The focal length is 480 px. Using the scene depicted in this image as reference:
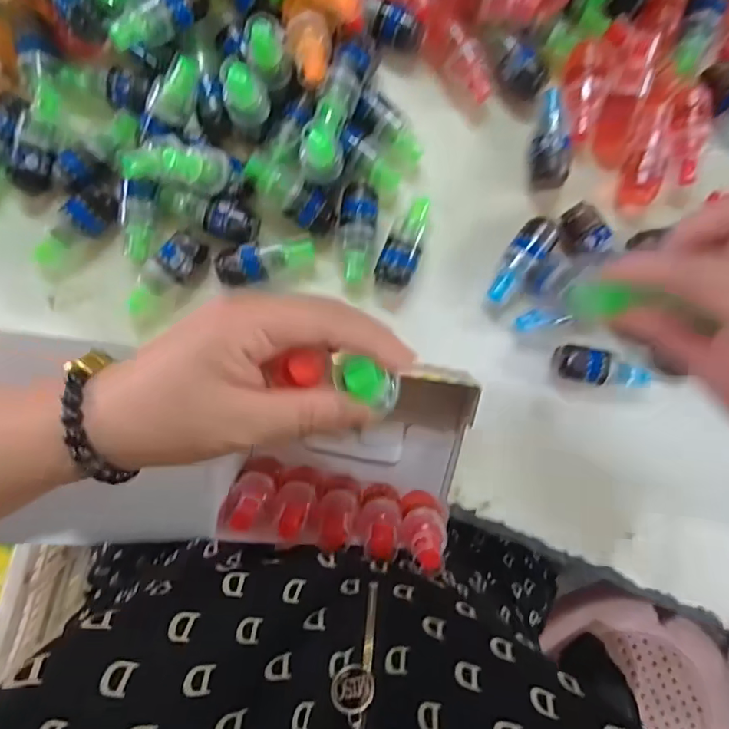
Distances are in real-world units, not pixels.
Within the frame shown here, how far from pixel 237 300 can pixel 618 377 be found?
0.317m

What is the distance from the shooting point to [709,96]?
15.25 inches

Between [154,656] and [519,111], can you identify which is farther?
[519,111]

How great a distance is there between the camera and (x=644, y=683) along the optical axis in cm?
65.5

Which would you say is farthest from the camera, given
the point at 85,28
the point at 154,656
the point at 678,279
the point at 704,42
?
the point at 704,42

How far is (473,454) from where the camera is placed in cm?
40.1

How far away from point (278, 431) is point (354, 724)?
0.431 feet

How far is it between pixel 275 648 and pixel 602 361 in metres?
0.307

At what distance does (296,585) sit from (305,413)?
0.104m

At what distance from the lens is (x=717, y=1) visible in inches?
15.36

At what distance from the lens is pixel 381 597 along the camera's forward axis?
25.2 centimetres

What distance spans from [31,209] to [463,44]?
37.2 cm

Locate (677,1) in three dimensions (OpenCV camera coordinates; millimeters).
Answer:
(257, -298, 392)

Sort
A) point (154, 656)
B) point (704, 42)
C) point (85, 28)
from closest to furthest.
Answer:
1. point (154, 656)
2. point (85, 28)
3. point (704, 42)

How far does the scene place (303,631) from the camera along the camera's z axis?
231mm

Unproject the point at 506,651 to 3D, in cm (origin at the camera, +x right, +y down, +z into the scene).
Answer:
(6.8, 13.8, 22.9)

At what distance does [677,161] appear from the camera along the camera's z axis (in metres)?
0.393

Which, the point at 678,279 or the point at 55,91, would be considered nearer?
the point at 678,279

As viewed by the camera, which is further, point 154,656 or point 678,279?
point 678,279

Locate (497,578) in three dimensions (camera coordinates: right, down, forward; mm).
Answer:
(125, 201, 448)

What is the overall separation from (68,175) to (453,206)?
304 mm

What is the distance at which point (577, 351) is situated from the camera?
14.86 inches

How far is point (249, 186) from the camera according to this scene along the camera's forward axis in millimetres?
377
